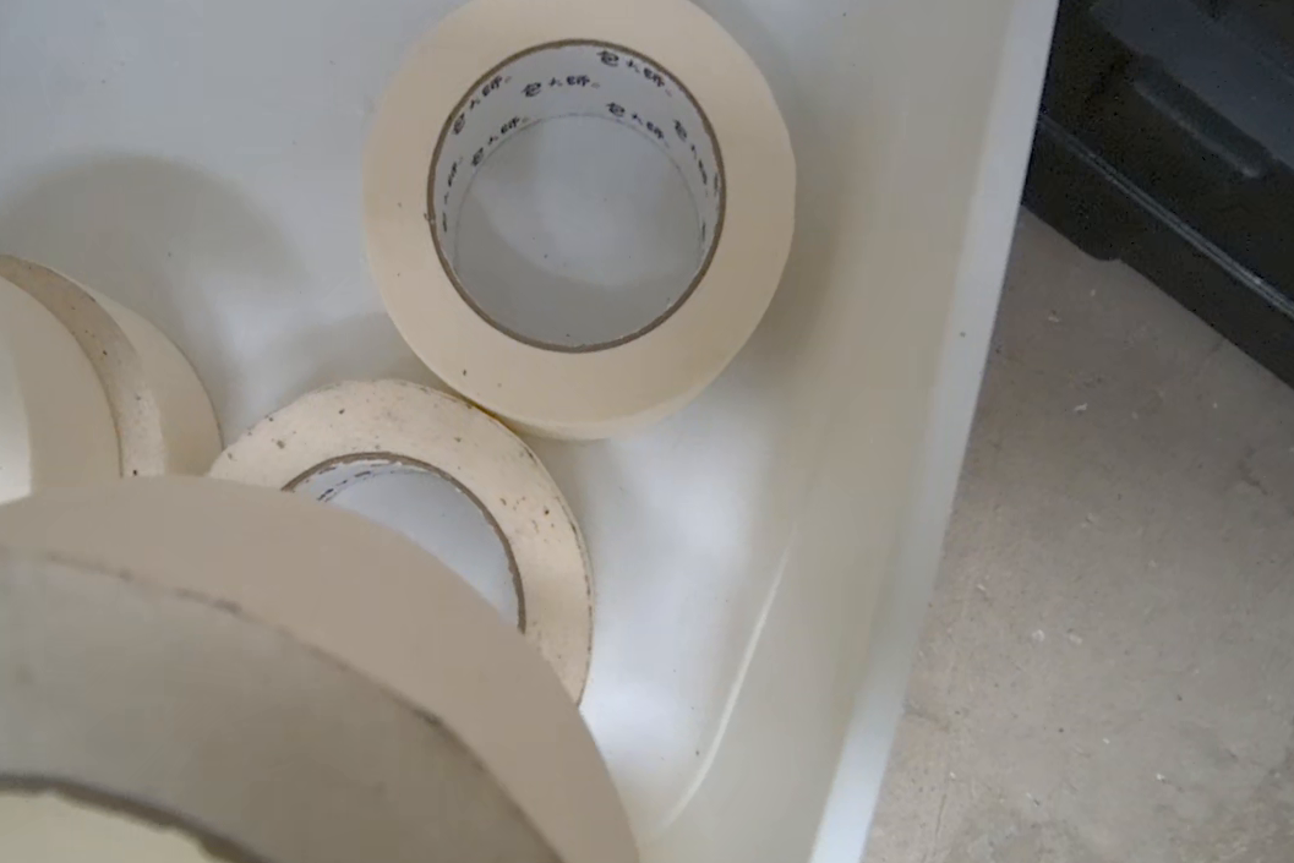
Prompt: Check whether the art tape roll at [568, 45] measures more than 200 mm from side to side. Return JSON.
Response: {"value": false}

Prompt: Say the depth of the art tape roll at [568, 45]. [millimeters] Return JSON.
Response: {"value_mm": 226}

